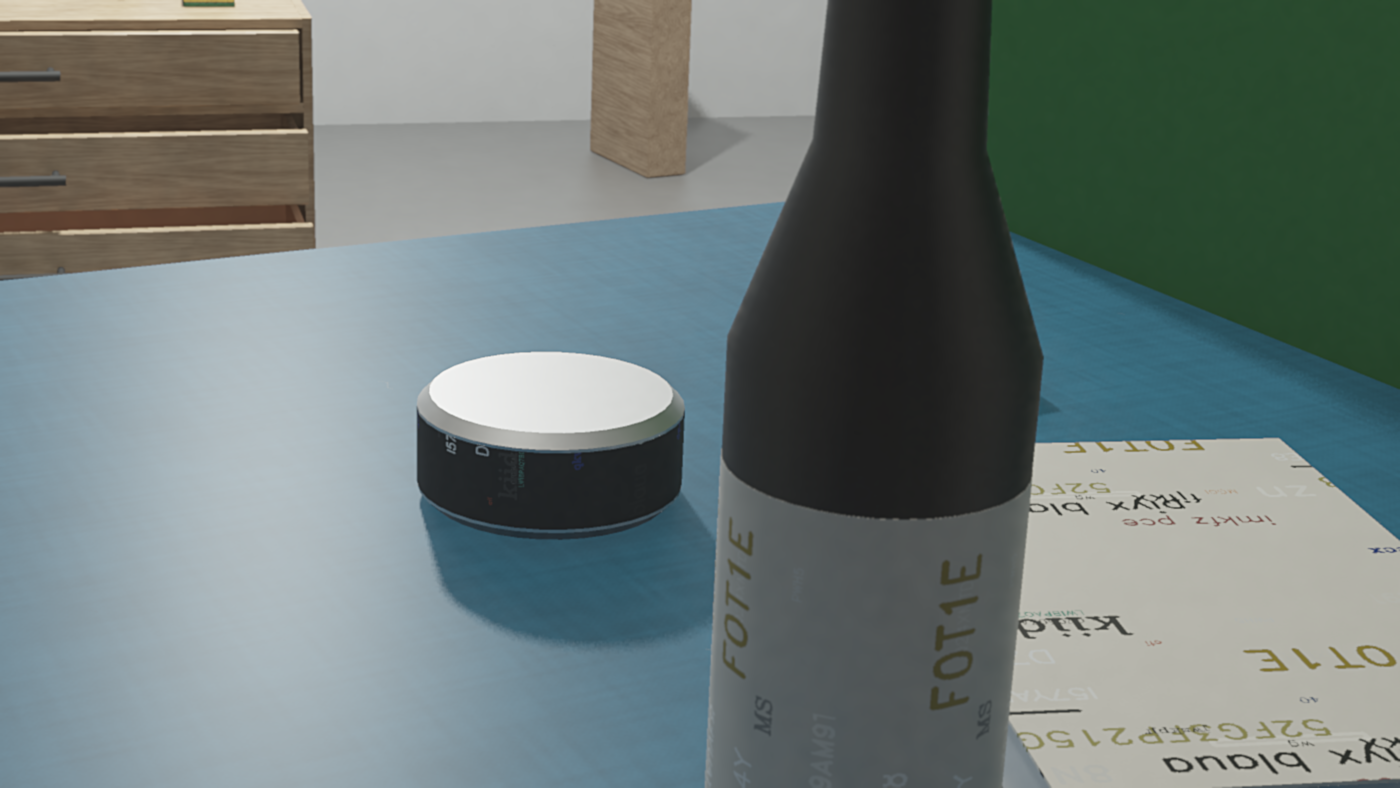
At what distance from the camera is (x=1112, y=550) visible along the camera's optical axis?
623mm

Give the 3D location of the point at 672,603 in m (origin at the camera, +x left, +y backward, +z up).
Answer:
(0.008, -0.628, -0.060)

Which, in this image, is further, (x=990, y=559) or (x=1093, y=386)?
(x=1093, y=386)

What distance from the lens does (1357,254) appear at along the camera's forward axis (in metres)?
0.849

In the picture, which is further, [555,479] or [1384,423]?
[1384,423]

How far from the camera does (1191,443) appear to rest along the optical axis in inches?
27.94

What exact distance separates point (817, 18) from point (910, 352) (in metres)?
3.953

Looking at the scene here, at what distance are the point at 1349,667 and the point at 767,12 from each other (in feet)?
12.354

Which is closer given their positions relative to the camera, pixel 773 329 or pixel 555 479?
pixel 773 329

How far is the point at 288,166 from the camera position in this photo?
234.8cm

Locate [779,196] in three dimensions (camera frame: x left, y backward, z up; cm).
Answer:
(-13.5, -369.4, 33.5)

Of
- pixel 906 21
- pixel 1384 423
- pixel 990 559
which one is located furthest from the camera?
pixel 1384 423

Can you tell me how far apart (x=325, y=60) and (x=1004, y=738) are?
374.3 cm

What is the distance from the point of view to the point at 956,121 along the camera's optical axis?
1.264 feet

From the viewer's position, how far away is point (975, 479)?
394 millimetres

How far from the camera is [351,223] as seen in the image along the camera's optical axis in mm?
3416

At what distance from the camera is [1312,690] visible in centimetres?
54.4

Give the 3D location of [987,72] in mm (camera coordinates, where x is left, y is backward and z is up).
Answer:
(-51, -390, 58)

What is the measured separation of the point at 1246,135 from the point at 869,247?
0.550 meters

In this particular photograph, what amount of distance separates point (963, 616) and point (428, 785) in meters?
0.174

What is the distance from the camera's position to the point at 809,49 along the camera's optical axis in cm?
428.2

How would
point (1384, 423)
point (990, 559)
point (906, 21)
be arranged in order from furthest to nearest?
point (1384, 423) > point (990, 559) > point (906, 21)

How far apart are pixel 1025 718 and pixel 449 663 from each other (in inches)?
6.24
